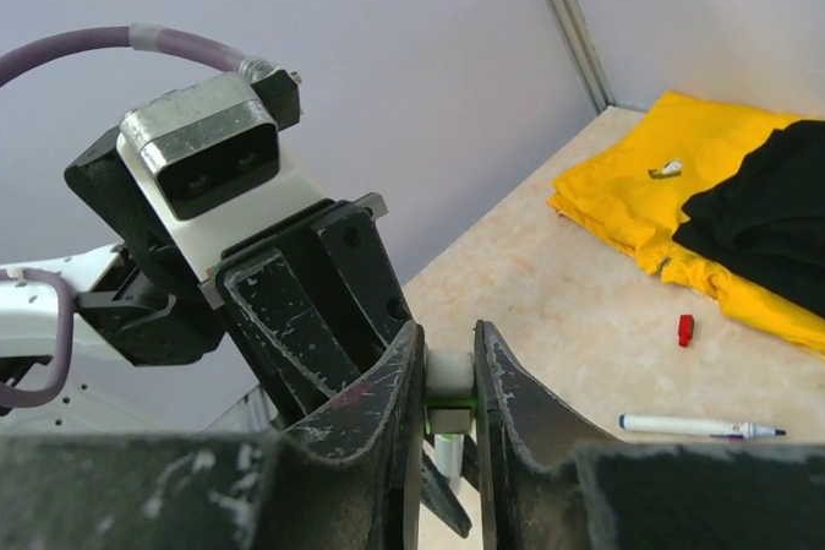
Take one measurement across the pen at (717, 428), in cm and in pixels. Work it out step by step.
Physical size: about 13.8 cm
Edge pixels: (618, 421), (784, 433)
Size in the image = sqrt((784 - 618)^2 + (433 - 421)^2) = 166 px
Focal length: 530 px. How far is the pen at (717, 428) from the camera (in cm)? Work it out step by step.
Distance = focal length * physical size / size in the image = 530 * 13.8 / 166 = 44.1 cm
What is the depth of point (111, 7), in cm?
60.7
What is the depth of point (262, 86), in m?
0.180
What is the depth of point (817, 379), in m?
0.454
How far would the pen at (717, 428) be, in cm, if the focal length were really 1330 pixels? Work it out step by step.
Distance = focal length * physical size / size in the image = 1330 * 13.8 / 166 = 110.6 cm
